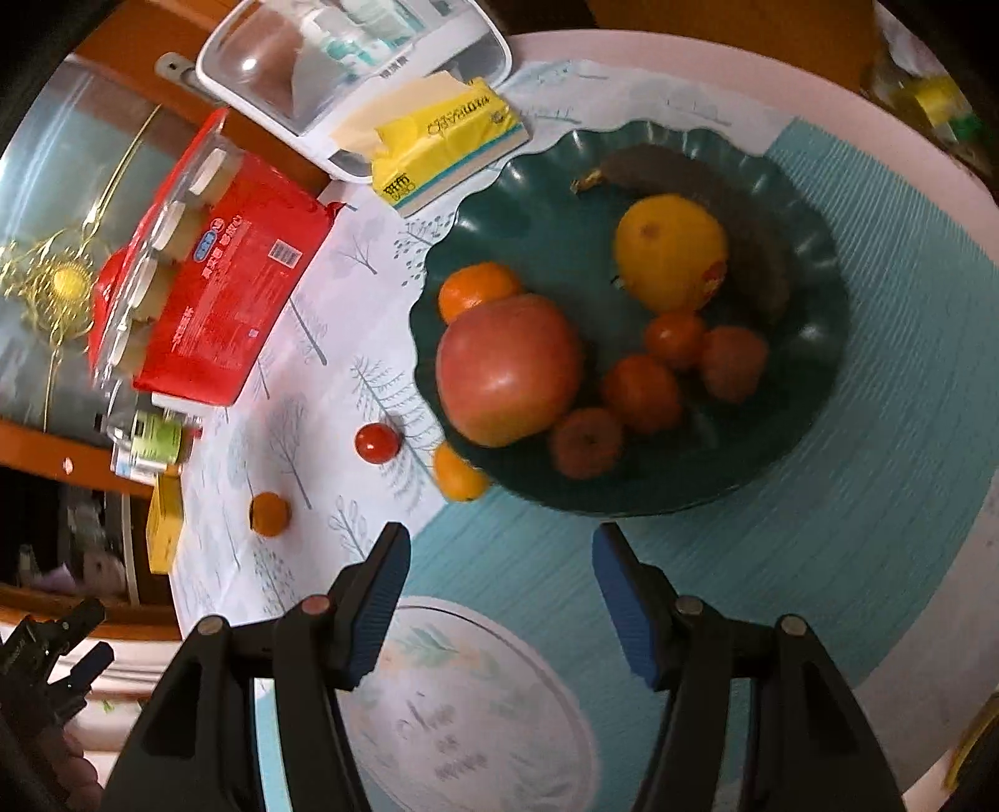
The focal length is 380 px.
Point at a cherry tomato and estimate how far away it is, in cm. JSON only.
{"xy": [376, 441], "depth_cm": 22.7}
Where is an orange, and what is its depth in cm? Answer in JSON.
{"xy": [480, 283], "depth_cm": 18.7}
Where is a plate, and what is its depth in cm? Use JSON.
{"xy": [529, 223], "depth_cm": 22.4}
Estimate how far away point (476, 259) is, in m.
0.229
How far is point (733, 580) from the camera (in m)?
0.136
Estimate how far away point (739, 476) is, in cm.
12.4
